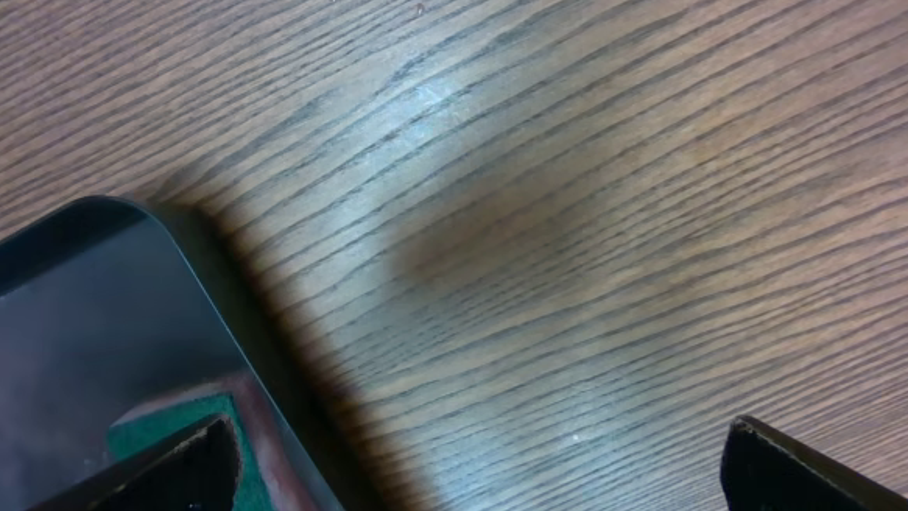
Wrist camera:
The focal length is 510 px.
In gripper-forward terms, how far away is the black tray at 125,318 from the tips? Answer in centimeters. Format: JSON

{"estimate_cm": 11.4}

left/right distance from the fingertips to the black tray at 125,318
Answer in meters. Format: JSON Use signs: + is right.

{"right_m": -0.154}

